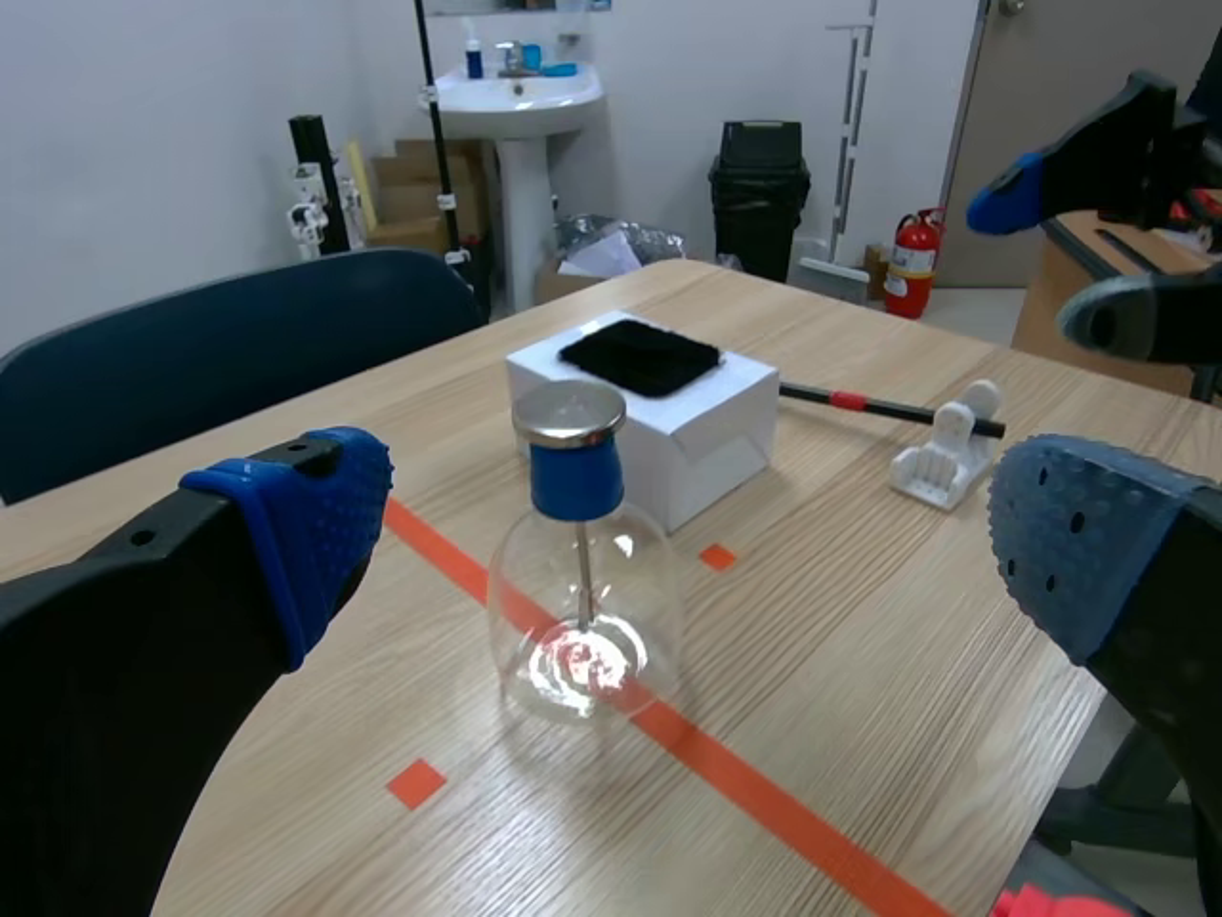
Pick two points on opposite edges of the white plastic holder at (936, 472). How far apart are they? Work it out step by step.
Real size ~ 9.4 cm
Edge pixels: (914, 495), (1000, 398)
Size in pixels = sqrt((1000 - 914)**2 + (495 - 398)**2) = 130 px
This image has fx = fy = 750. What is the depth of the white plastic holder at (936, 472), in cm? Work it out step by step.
Distance from the camera = focal length * real size / size in pixels = 750 * 9.4 / 130 = 54.2 cm
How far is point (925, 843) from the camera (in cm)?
31.1
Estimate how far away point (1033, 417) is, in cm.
60.0
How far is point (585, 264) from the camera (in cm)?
246.0
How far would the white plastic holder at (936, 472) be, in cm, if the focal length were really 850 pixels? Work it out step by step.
Distance from the camera = focal length * real size / size in pixels = 850 * 9.4 / 130 = 61.5 cm
